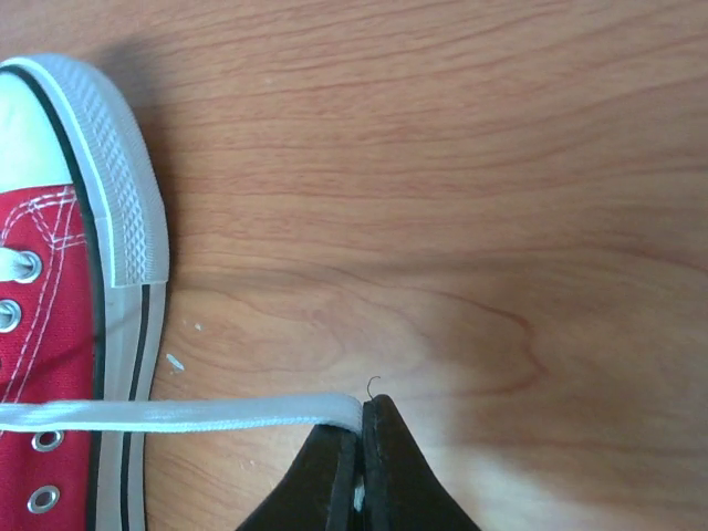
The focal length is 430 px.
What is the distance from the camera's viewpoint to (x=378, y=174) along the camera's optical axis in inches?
5.13

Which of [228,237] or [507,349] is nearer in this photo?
[507,349]

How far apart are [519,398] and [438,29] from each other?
0.10 m

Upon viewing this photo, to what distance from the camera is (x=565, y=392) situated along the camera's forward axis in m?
0.11

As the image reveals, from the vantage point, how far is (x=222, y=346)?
158 mm

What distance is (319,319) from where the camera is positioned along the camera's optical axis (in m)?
0.14

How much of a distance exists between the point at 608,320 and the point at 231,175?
12.6cm

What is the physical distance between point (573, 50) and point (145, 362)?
6.75 inches

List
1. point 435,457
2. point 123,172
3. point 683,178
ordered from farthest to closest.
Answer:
point 123,172 > point 435,457 > point 683,178

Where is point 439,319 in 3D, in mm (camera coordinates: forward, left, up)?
(122, -24, -15)

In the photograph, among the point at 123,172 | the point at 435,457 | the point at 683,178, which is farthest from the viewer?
the point at 123,172

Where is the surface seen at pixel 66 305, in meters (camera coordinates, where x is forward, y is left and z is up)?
(0.136, 0.091, -0.013)

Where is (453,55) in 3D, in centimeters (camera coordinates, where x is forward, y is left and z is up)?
(12.0, -2.7, 5.8)

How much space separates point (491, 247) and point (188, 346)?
117 mm

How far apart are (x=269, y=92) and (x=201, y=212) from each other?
0.05 meters

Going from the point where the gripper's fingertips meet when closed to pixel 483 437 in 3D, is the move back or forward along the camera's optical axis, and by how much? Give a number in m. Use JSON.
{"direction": "forward", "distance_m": 0.022}

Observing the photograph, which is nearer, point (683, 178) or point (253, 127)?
point (683, 178)

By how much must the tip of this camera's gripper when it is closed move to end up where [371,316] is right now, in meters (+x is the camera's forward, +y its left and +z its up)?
(0.037, -0.004, 0.018)

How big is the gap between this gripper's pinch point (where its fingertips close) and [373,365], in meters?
0.04

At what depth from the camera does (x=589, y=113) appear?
10.6 centimetres

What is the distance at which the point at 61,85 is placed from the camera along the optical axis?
5.49 inches

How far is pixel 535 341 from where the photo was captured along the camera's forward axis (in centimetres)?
11.1

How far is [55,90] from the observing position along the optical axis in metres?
0.14

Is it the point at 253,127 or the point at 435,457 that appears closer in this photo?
the point at 435,457

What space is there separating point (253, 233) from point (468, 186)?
74mm

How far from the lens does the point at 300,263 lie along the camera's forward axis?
14.3cm

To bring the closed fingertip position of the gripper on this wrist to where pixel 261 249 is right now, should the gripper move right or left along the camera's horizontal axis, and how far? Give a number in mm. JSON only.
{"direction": "left", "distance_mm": 33}
